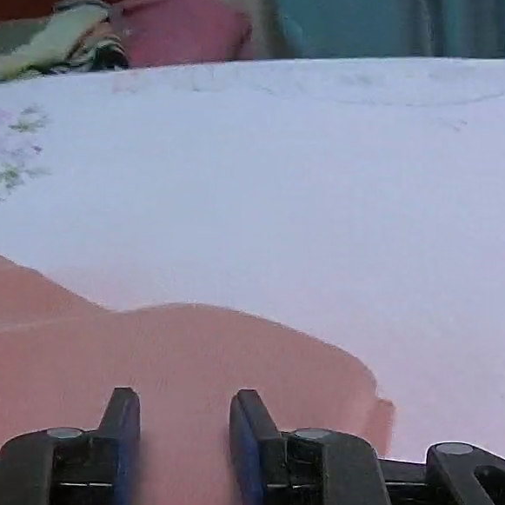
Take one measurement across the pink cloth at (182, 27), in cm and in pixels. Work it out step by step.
Actual span ≈ 26.1 cm
Opposite edges: (122, 32), (251, 23)
Apparent span = √((251 - 122)² + (32 - 23)²) = 129 px
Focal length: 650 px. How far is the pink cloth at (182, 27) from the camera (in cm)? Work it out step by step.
Distance from the camera = focal length × actual span / apparent span = 650 × 26.1 / 129 = 131.5 cm
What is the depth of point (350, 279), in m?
0.26
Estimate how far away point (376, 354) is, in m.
0.23
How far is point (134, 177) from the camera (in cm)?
35.8
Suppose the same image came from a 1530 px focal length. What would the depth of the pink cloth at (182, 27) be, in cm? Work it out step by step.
Distance from the camera = focal length × actual span / apparent span = 1530 × 26.1 / 129 = 309.6 cm
